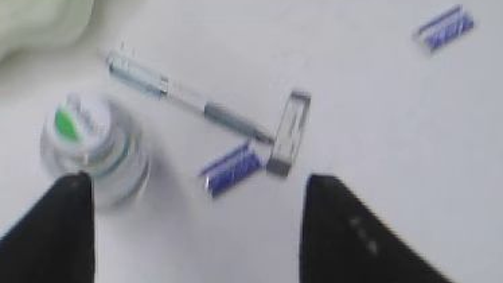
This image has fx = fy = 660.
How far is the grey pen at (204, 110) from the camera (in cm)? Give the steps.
True span ≈ 13.8 cm
Opposite edges: (103, 57), (267, 143)
Apparent span = sqrt((267 - 103)^2 + (143 - 57)^2) = 185 px
Depth = focal length * true span / apparent span = 660 * 13.8 / 185 = 49.2 cm
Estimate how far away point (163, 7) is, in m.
0.516
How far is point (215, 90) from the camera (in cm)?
49.3
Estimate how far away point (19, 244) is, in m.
0.091
